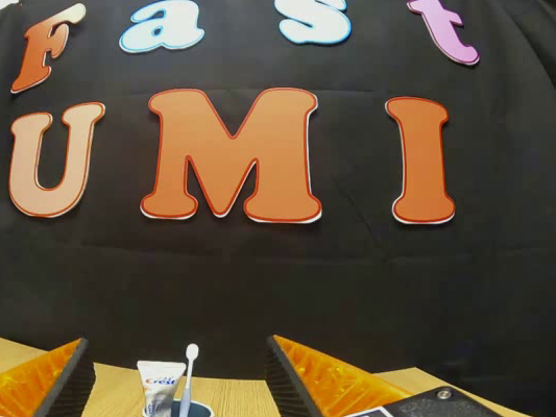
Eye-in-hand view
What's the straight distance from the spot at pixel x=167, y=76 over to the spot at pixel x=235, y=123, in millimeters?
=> 219 millimeters.
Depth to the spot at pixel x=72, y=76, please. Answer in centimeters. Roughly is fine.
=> 69 centimeters.
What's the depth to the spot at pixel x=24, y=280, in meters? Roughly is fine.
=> 0.61 meters.
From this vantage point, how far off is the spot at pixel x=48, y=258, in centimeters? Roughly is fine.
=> 63 centimeters.
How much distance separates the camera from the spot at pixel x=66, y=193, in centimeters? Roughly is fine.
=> 65 centimeters.
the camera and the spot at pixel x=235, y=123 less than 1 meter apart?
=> Yes.
